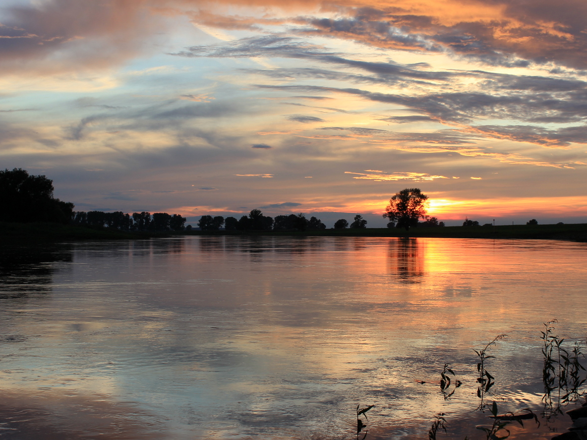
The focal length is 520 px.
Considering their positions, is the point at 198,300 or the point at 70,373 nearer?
the point at 70,373

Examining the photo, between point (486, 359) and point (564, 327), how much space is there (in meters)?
4.38

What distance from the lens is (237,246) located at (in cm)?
6528

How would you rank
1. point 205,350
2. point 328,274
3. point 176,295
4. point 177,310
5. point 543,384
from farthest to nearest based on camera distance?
1. point 328,274
2. point 176,295
3. point 177,310
4. point 205,350
5. point 543,384

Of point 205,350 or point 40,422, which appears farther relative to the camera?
point 205,350

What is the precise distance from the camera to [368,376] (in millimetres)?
8582

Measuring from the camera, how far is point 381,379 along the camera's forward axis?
27.7 feet

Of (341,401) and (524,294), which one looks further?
(524,294)

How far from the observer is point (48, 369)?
28.9ft

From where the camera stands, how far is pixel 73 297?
1717 cm

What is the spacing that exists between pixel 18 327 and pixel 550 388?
1124cm

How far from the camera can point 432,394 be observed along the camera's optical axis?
7.81 metres

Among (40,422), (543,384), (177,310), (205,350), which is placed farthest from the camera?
(177,310)

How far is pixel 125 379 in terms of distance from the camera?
27.3 feet

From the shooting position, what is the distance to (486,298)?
17.6 m

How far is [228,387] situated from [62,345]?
4456mm

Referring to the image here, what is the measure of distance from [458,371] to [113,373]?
5.88 metres

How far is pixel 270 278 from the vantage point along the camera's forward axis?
23526 mm

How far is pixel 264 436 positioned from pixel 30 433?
110 inches

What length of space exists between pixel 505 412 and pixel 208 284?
15611mm

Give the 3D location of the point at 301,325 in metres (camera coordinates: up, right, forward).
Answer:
(-2.60, 0.20, 12.78)

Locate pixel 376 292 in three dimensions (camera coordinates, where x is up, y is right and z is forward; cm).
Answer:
(-270, 307, 1916)

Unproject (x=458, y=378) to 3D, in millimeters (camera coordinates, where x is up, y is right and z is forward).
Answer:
(-2626, 2719, 8547)
